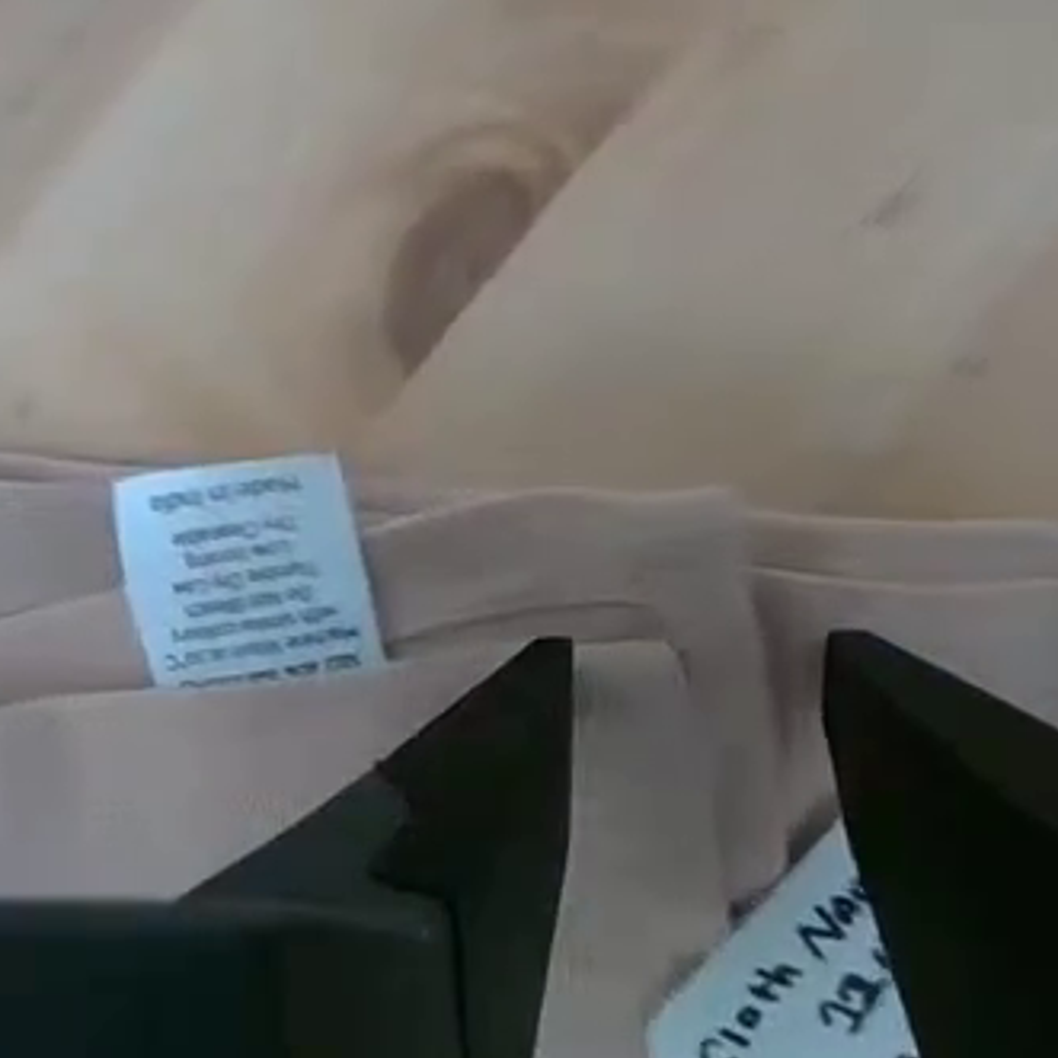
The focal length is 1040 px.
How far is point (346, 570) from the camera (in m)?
0.117
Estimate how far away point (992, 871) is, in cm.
7.0
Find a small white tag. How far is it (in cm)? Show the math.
Position in the image: (247, 586)
Edge pixels: (124, 589), (359, 556)
Apparent size = √((359 - 124)² + (589 - 556)²) = 237 px
Actual size ≈ 2.7 cm
Distance from the camera = focal length × actual size / apparent size = 1040 × 2.7 / 237 = 11.8 cm
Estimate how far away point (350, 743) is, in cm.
12.0
